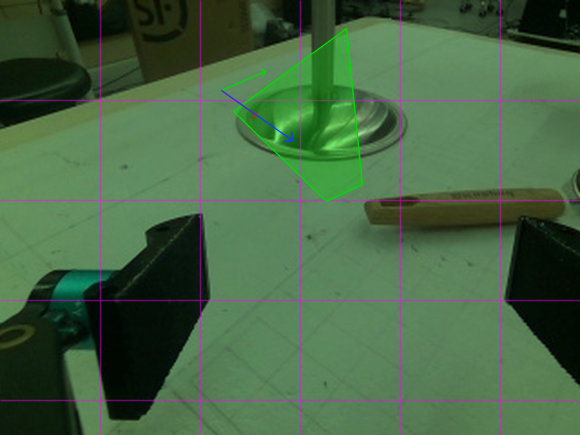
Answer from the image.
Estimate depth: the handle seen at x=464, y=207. 22.0 centimeters
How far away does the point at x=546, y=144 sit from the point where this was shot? 30.9 centimeters
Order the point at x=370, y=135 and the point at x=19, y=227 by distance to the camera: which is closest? the point at x=19, y=227
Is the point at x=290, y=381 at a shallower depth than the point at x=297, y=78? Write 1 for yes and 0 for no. 1
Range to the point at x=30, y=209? 26.1 centimeters
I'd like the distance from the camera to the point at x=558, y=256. 7.9 centimeters
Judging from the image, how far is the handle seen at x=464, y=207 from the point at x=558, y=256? 14.9 centimeters
